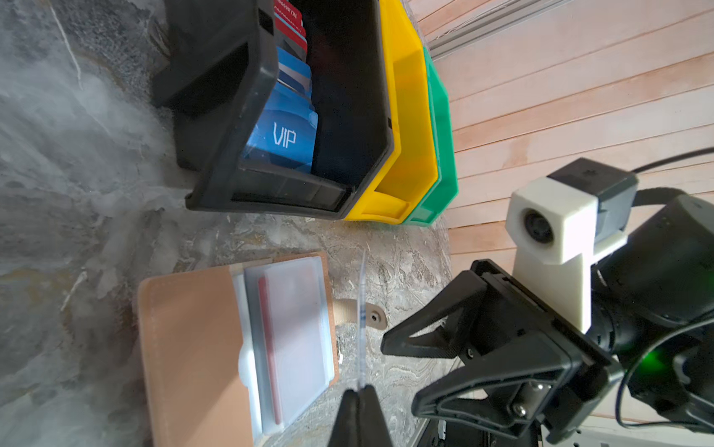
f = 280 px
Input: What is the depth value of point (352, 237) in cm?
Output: Approx. 29.6 cm
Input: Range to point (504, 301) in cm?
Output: Approx. 18.0 cm
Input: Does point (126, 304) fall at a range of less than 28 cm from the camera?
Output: Yep
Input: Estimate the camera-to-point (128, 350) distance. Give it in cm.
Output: Approx. 12.0 cm
